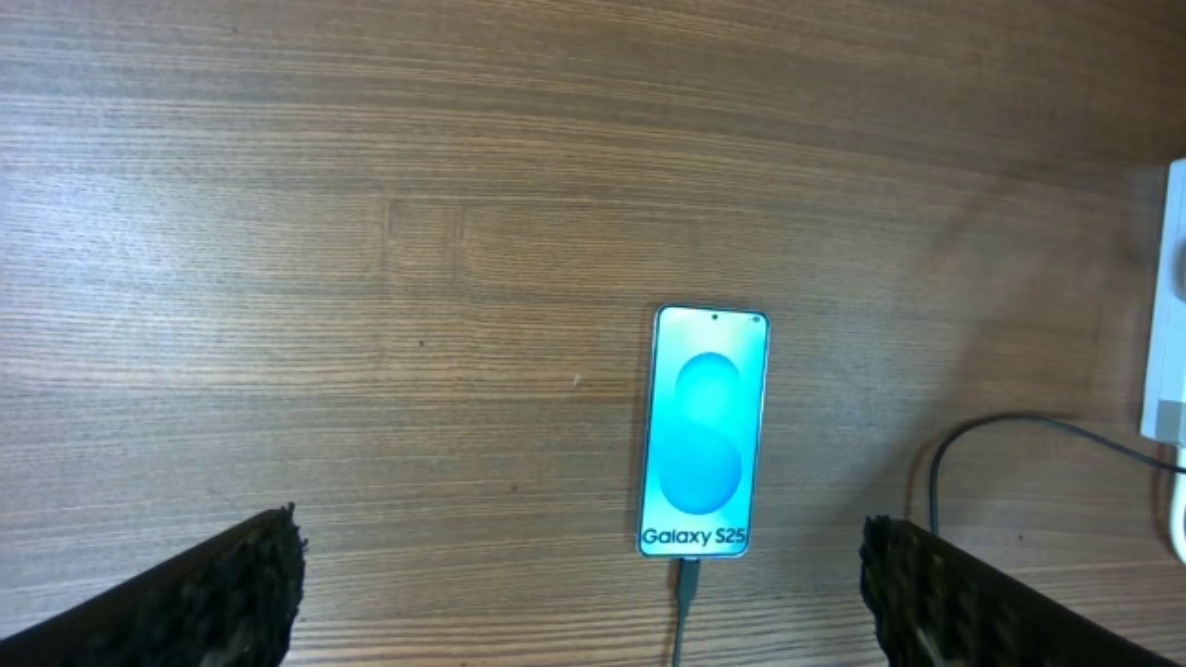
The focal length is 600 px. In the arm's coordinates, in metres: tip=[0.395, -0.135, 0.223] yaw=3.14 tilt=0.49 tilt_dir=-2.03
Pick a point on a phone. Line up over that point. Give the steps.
Phone: pixel (710, 351)
Where the gripper would land: (492, 387)
Error right in the image ≈ 0.124 m
Error up in the image ≈ 0.019 m
Image right, in the arm's axes = (cos(yaw), sin(yaw)) = (cos(3.14), sin(3.14)) = (-1.000, 0.002)
Image up, in the arm's axes = (-sin(yaw), cos(yaw)) = (-0.002, -1.000)
Move = error right × image right + error up × image up = 0.124 × (-1.000, 0.002) + 0.019 × (-0.002, -1.000) = (-0.124, -0.019) m
New position = tip + move = (0.395, -0.135) + (-0.124, -0.019) = (0.271, -0.154) m
Length of the move = √((-0.124)² + (-0.019)²) = 0.125 m
Lined up to begin with (within 0.02 m)? 0.125 ≥ 0.02, so no
